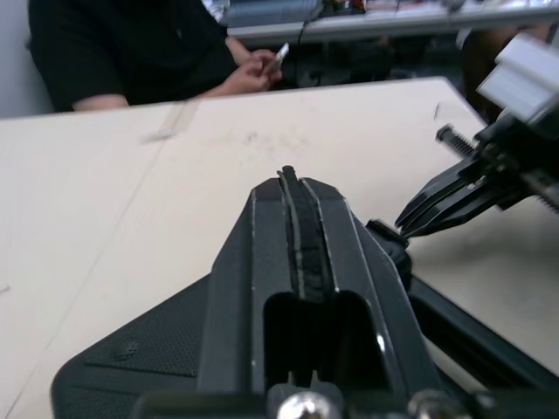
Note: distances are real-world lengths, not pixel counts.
Let me check the distance from point (512, 192) to point (333, 215). Round it. Use a full sentence.
Measured in 3D, the distance from point (512, 192) to point (333, 215) is 8 inches.
Point (201, 61) — depth? Round it. Use a full sentence.
In camera coordinates, point (201, 61) has a depth of 33 inches.
Looking at this photo, what's the depth of point (170, 379)? Round it. Use a full sentence.
The z-distance from the camera to point (170, 379) is 3 inches.
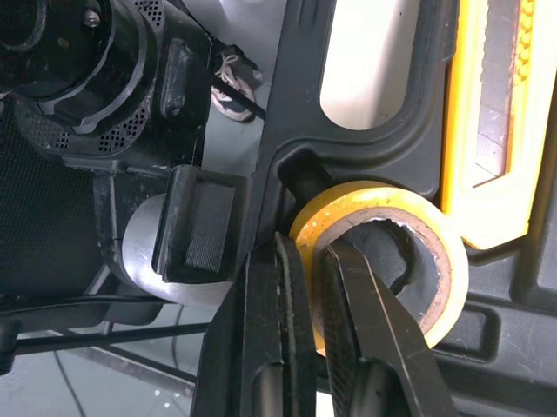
Let me check the distance from point (103, 29) to point (540, 208). Round it. Use a full sentence.
Measured in 3D, the distance from point (103, 29) to point (540, 208) is 8 inches.
Point (399, 135) — depth? Round it. Use a full sentence.
In camera coordinates, point (399, 135) has a depth of 4 inches.
Looking at this photo, what's the depth of point (103, 29)? Round it. Use a full sentence.
The z-distance from the camera to point (103, 29) is 7 inches.
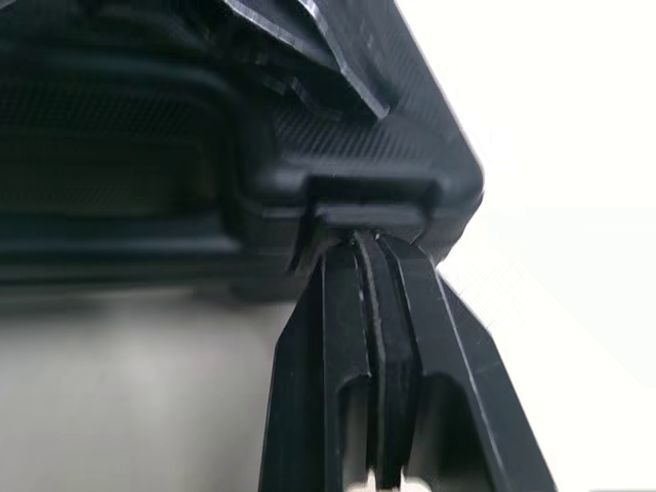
Let me check the distance from point (127, 56) to point (381, 132). Round it. Use a full sentence.
Measured in 3D, the distance from point (127, 56) to point (381, 132) is 2 inches.
Point (381, 132) — depth? Round it. Use a full sentence.
In camera coordinates, point (381, 132) has a depth of 3 inches.
Looking at this photo, what's the depth of point (293, 212)? Round it. Use a full sentence.
The z-distance from the camera to point (293, 212) is 3 inches.
